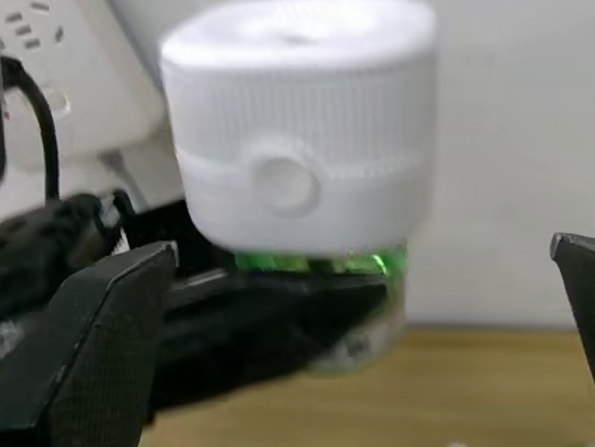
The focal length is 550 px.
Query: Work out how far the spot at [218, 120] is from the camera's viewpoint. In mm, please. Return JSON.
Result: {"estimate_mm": 100}
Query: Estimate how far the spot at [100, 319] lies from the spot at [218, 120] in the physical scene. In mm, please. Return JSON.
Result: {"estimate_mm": 43}
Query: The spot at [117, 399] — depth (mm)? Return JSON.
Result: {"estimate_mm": 75}
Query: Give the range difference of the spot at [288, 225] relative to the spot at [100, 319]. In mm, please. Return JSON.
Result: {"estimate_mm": 38}
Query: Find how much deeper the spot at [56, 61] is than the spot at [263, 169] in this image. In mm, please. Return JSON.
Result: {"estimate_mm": 158}
